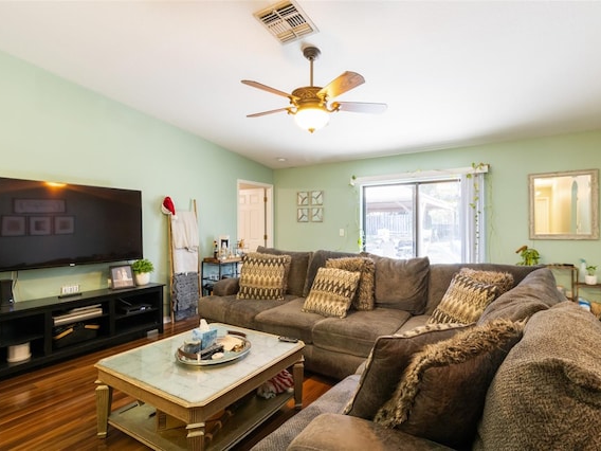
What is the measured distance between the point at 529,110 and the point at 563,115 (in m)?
0.41

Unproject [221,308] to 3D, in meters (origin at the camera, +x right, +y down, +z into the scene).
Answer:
(-0.78, 0.83, 3.18)

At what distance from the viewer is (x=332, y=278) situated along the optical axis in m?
2.89

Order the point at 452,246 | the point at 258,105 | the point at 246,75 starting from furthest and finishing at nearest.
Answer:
the point at 452,246
the point at 258,105
the point at 246,75

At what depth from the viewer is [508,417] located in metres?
0.69

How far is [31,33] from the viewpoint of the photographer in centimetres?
271

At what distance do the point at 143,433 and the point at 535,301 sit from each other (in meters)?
2.08

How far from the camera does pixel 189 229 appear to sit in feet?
14.8

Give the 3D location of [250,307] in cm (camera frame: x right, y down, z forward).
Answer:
(-47, 79, 305)

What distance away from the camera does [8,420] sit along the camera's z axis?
2137mm

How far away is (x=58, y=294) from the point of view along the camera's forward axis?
10.9ft

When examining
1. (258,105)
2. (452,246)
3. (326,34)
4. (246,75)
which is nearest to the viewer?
(326,34)

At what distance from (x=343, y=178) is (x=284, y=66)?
111 inches

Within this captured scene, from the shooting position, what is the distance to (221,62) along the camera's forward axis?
2.82 m

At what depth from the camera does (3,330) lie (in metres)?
2.77

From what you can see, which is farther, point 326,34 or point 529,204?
point 529,204

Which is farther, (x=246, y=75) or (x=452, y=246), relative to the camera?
(x=452, y=246)

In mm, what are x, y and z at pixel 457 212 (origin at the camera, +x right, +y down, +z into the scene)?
(2209, -185, 4338)

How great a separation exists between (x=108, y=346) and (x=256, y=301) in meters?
1.64

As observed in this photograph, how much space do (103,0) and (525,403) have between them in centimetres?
316

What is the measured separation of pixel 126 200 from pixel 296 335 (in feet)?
8.30

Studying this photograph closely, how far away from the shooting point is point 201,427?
57.5 inches

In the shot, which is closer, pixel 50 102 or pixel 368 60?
pixel 368 60
